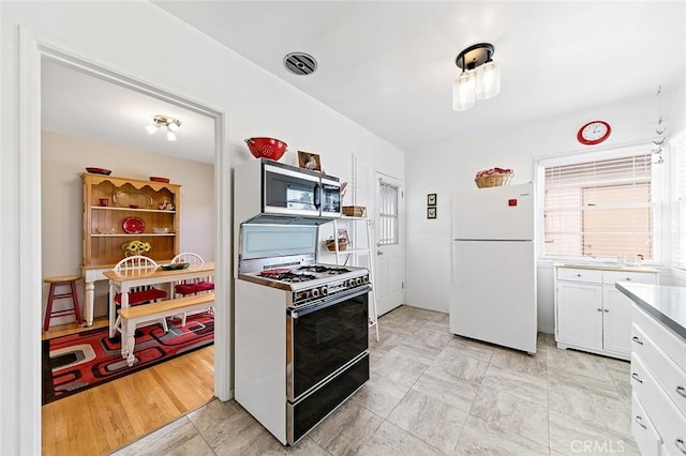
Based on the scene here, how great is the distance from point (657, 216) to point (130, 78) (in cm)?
465

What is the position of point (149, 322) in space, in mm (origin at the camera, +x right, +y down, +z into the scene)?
(-2264, 1110, 2992)

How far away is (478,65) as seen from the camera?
2.02m

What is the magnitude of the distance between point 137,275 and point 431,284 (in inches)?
152

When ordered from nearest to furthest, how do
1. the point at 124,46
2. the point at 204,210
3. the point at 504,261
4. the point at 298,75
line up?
the point at 124,46, the point at 298,75, the point at 504,261, the point at 204,210

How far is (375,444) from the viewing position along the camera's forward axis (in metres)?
1.51

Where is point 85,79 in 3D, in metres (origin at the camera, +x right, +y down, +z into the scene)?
(-2.20, -1.27, 2.18)

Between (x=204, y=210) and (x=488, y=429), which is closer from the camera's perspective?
(x=488, y=429)

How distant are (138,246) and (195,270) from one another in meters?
1.49

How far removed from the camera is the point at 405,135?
3666 mm

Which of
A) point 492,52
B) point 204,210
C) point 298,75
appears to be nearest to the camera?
point 492,52

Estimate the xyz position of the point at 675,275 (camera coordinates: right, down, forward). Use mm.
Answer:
(3099, 444, 2381)

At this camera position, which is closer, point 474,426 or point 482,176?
point 474,426

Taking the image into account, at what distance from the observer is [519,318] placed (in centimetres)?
261

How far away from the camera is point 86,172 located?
3.62 meters

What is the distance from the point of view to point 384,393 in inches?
78.2

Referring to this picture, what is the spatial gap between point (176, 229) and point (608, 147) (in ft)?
20.0

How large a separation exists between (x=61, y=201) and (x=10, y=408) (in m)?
3.53

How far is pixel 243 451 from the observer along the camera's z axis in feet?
4.81

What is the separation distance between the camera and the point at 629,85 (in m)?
2.39

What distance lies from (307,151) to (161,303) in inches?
91.4

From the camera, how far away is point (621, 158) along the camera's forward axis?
112 inches
